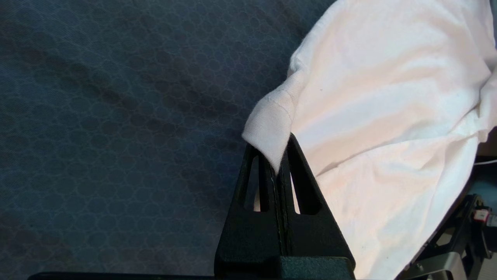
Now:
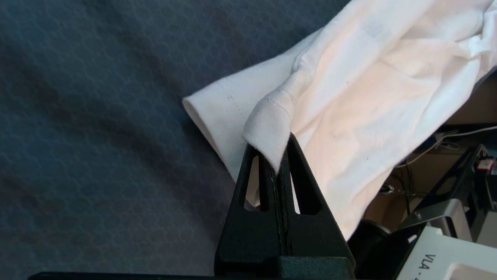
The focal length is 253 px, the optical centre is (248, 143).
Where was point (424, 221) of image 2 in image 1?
[426, 274]
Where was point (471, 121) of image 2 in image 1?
hidden
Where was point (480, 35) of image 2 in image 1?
[478, 113]
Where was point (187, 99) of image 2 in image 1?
hidden
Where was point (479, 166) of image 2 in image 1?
[475, 217]
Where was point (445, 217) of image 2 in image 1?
[445, 271]
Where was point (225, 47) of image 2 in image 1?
hidden
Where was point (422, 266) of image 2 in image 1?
out of view
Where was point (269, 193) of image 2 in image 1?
on the gripper
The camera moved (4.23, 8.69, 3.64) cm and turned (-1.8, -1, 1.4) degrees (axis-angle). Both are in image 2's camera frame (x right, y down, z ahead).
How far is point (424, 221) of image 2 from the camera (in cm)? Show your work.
Same point in image 1: (426, 274)
Lens distortion: small
Corrected for the turn = (426, 274) rotated by (1.8, 1, -1.4) degrees = (433, 261)
Shift in y = 261 - 221 = 40 px
Pixels from centre = 261 - 143 = 118 px
Depth = (focal length * move down - pixels from centre * move ahead) / shift = (253 * 8.69 - 118 * 3.64) / 40 = (2198.57 - 429.52) / 40 = 1769.05 / 40 = 44.2 cm
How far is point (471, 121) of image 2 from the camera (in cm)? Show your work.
Same point in image 1: hidden, so can't triangulate
Depth by eye: about 112.4 cm
